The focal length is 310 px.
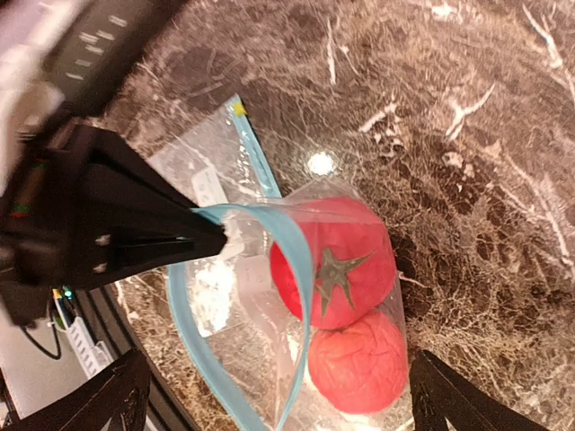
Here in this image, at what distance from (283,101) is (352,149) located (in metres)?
0.083

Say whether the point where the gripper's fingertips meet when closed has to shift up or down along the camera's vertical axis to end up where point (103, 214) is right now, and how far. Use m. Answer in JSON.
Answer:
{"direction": "up", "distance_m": 0.053}

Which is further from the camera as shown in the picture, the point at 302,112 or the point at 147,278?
the point at 147,278

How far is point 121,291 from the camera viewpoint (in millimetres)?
307

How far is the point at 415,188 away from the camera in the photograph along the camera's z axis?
21.6cm

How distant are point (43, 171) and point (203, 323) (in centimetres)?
20.7

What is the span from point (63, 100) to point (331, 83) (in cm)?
23.0

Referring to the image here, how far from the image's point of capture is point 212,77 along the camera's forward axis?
1.018 ft

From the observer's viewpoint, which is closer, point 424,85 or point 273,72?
point 424,85

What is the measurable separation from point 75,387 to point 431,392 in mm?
453

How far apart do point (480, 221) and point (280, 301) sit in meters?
0.166

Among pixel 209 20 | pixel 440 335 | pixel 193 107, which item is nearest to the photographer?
pixel 440 335

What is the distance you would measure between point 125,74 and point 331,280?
13.8 cm

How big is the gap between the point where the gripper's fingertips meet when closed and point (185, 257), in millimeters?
76

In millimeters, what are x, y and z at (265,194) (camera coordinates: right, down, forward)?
(-12, -18, 259)

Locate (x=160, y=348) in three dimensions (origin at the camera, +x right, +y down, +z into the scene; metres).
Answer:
(-0.120, 0.134, 0.276)

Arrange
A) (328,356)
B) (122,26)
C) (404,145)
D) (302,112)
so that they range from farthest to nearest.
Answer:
(302,112) → (404,145) → (328,356) → (122,26)

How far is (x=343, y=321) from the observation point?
0.167 meters

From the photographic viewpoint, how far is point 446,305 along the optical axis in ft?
0.632

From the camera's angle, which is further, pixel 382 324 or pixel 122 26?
pixel 382 324

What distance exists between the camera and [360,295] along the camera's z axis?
0.165 metres

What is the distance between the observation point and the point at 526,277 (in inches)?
6.76

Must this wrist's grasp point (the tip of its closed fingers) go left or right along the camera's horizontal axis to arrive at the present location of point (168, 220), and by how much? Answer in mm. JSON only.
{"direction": "left", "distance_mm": 47}

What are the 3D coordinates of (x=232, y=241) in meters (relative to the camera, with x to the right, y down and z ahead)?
(-0.040, 0.021, 0.261)

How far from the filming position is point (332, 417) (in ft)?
0.676

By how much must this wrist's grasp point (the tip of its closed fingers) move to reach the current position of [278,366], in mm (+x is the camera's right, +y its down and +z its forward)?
(-1, 71, 137)

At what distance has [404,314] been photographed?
203 millimetres
